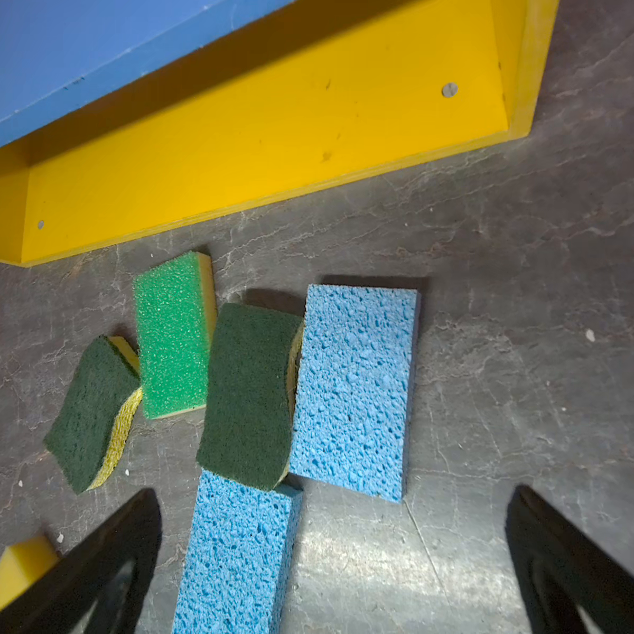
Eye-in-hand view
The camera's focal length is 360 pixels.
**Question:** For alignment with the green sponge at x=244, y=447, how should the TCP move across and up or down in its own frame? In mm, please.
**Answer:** left 53 millimetres, down 98 millimetres

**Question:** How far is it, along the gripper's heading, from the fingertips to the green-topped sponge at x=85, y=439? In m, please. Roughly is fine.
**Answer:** approximately 0.16 metres

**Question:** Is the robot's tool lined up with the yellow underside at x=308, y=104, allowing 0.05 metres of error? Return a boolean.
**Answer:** false

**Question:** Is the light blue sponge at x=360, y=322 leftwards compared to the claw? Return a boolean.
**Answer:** false

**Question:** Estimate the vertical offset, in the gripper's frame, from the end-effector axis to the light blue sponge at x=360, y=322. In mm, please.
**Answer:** down 24 millimetres

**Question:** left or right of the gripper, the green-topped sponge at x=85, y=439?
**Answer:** left

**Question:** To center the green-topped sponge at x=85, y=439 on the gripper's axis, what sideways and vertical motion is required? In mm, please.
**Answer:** left 203 millimetres, down 142 millimetres

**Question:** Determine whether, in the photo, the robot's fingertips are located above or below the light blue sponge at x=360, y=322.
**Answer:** below

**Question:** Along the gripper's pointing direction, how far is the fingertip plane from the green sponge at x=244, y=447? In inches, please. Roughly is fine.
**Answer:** approximately 4 inches

